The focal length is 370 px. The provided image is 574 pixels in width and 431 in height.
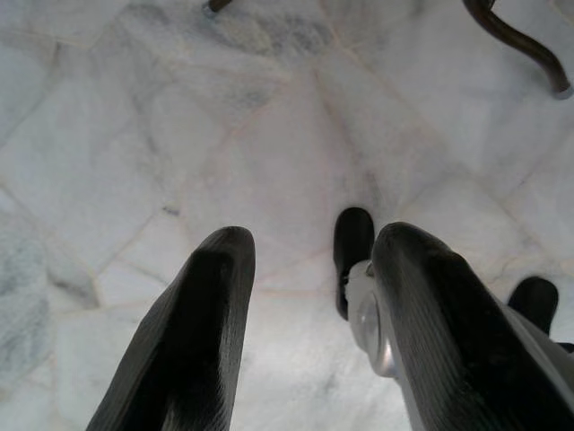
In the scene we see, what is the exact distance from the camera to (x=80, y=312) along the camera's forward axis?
70.4 cm

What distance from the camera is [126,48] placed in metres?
0.688

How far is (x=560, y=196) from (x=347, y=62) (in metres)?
0.439

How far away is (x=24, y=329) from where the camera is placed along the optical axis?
0.717m

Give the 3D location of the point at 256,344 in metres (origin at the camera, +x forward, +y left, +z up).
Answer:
(0.674, 0.065, -0.238)

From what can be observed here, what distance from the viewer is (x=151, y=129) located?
684 millimetres

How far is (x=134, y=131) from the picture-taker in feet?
2.255

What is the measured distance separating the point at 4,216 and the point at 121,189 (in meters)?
0.250

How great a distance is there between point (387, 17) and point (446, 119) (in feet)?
0.688

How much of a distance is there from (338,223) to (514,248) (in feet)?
1.019

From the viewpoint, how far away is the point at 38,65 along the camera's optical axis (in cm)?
70.9

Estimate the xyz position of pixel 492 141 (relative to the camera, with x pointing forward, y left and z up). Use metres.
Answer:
(0.634, -0.354, 0.131)

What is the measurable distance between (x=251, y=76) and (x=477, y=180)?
0.444 metres

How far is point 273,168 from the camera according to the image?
662mm

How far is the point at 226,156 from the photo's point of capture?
0.669 metres

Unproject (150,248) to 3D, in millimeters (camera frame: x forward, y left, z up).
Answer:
(688, 267, -61)

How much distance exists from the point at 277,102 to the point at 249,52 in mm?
107

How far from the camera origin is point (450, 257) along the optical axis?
0.281 feet
